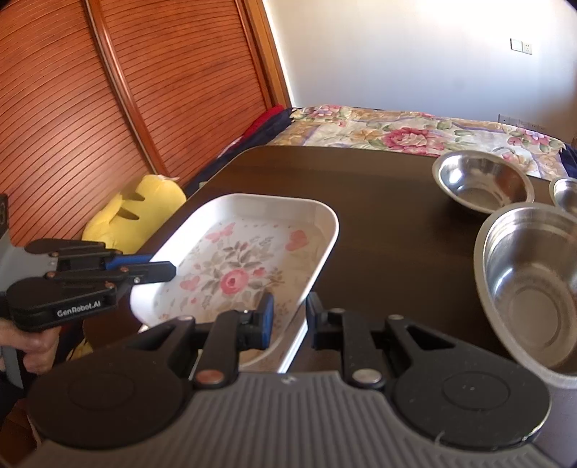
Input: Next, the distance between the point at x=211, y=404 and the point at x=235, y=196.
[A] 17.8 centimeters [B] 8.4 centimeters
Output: A
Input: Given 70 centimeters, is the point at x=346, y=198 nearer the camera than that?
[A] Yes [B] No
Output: A
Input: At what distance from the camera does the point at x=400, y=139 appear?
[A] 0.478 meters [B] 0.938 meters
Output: B
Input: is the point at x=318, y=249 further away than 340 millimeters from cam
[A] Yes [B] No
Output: B
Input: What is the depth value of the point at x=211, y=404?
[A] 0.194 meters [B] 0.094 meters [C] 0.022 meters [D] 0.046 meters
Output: D
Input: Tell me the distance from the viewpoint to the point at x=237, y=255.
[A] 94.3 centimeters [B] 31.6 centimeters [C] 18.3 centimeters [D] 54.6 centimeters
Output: C
